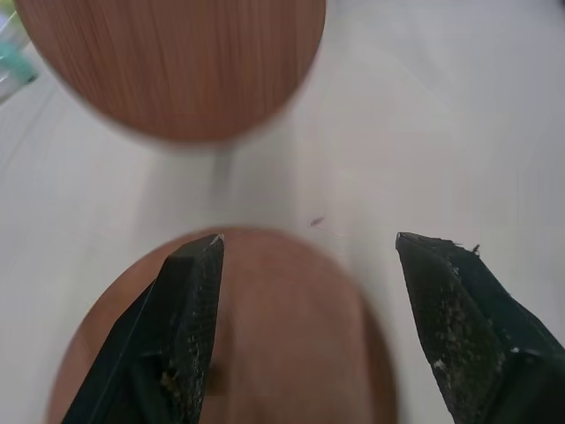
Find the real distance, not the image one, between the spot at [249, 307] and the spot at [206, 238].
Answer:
49 mm
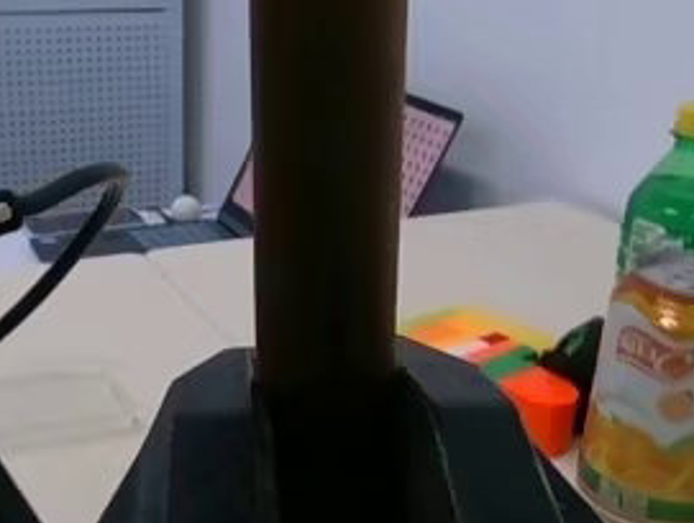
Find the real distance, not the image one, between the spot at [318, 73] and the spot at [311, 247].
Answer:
14 mm
